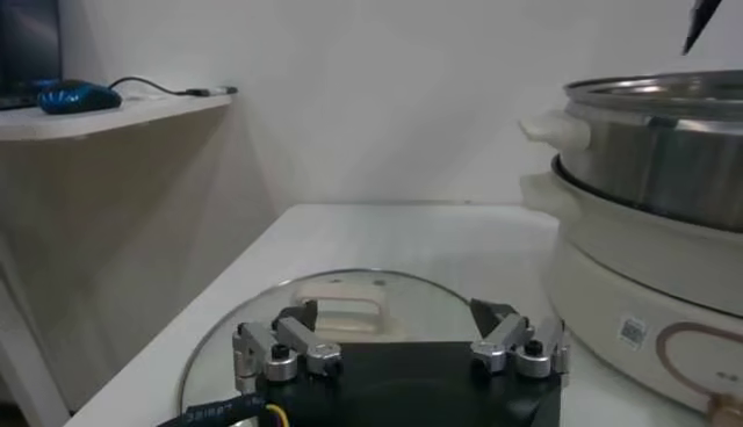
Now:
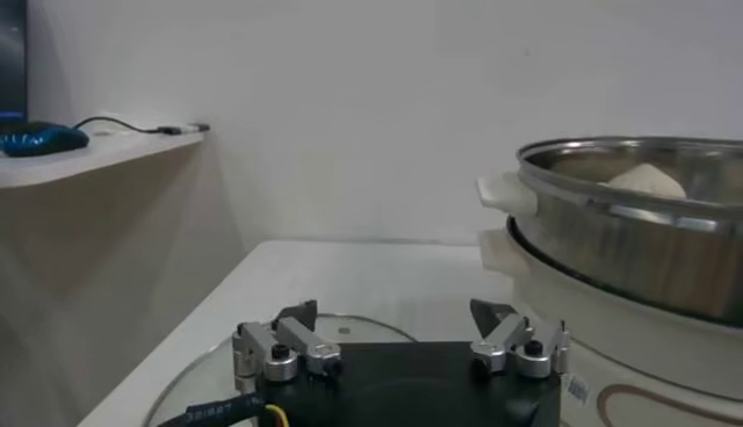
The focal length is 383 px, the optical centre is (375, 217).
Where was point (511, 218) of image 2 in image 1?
[557, 160]
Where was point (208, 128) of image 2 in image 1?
[236, 90]
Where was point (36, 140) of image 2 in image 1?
[72, 98]
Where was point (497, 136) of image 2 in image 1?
[534, 88]
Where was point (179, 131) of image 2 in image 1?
[208, 93]
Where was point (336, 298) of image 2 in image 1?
[367, 256]
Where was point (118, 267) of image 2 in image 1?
[154, 234]
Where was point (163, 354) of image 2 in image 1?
[200, 305]
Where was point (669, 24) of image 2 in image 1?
out of view
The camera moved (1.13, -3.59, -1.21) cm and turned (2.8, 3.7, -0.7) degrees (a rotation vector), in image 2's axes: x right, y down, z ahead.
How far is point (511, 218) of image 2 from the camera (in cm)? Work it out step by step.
Same point in image 1: (557, 160)
Lens distortion: small
With the camera's turn undone = (557, 160) rotated by (-2.8, -3.7, 0.7) degrees = (527, 182)
Parallax in y = 182 − 218 = -36 px
Pixels from centre = 182 − 217 = -35 px
Depth = (focal length × move down − pixels from centre × move ahead) / parallax = (383 × (-3.59) − (-35) × (-1.21)) / (-36) = (-1374.97 − 42.35) / (-36) = -1417.32 / (-36) = 39.4 cm
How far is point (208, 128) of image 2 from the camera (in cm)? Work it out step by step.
Same point in image 1: (236, 90)
Lens distortion: small
With the camera's turn undone = (236, 90) rotated by (-2.8, -3.7, 0.7) degrees = (211, 106)
Parallax in y = 106 − 128 = -22 px
Pixels from centre = 106 − 217 = -111 px
Depth = (focal length × move down − pixels from centre × move ahead) / parallax = (383 × (-3.59) − (-111) × (-1.21)) / (-22) = (-1374.97 − 134.31) / (-22) = -1509.28 / (-22) = 68.6 cm
